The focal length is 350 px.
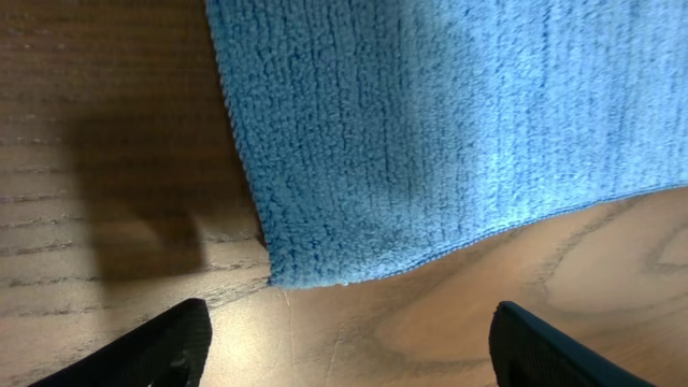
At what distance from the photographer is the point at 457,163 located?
0.13 m

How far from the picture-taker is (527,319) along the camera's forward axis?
0.263 feet

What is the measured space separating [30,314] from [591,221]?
22.8 cm

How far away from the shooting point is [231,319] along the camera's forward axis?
11.6 cm

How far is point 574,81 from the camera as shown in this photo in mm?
149

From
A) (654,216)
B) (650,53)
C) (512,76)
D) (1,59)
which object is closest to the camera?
(1,59)

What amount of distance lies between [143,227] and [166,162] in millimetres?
20

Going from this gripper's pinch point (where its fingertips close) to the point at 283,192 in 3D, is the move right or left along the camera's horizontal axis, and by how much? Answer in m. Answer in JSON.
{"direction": "left", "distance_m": 0.018}

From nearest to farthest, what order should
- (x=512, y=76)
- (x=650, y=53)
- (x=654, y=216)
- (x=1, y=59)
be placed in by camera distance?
(x=1, y=59), (x=512, y=76), (x=650, y=53), (x=654, y=216)

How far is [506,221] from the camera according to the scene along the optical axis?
0.492 ft

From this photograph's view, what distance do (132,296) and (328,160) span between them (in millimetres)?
72

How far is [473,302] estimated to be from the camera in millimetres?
157

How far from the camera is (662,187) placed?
0.625 feet

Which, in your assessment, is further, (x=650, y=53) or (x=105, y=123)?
(x=650, y=53)

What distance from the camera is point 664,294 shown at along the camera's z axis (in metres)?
0.22

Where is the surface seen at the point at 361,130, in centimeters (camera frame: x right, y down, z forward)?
(0.5, -2.1, 11.5)

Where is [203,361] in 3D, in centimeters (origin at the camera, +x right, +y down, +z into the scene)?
(-3.9, 4.6, 9.4)

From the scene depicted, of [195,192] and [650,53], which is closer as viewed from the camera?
[195,192]

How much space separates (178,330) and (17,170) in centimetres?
5.8

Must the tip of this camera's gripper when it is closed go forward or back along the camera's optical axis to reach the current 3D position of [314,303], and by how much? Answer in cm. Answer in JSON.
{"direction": "forward", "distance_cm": 3.2}

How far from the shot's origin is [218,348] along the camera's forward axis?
0.384ft

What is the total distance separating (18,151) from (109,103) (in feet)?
0.08

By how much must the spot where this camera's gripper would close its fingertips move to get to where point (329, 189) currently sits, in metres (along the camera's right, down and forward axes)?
(-0.005, -0.035, 0.019)

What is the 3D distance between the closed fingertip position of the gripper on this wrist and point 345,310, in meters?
0.04

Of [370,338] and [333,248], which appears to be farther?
[370,338]

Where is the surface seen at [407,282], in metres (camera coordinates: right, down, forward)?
(0.024, 0.035, 0.140)

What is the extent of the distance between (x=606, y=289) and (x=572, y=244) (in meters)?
0.05
